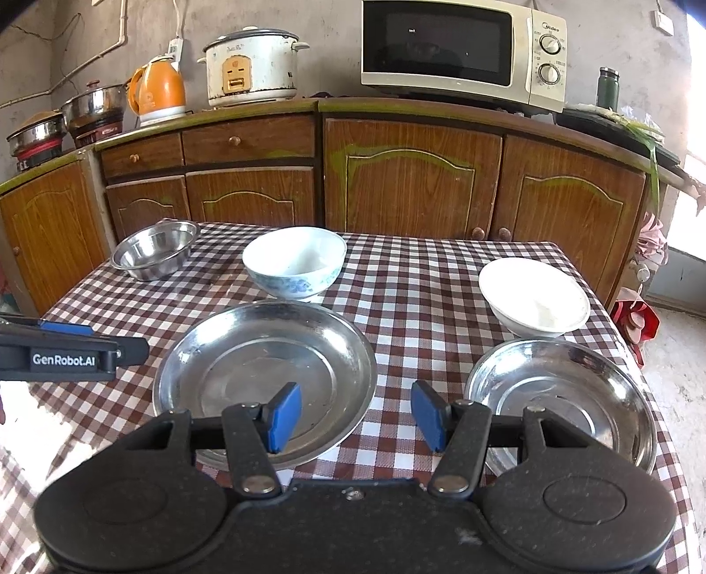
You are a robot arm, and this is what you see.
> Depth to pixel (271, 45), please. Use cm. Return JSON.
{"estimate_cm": 64.2}
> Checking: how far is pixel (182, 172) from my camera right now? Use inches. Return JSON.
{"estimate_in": 29.3}
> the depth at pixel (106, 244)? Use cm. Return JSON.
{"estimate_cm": 90.5}
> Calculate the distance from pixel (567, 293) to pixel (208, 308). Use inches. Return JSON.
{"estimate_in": 18.9}
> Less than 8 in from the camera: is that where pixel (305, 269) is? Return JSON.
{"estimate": false}
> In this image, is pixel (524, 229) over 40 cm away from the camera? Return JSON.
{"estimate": true}
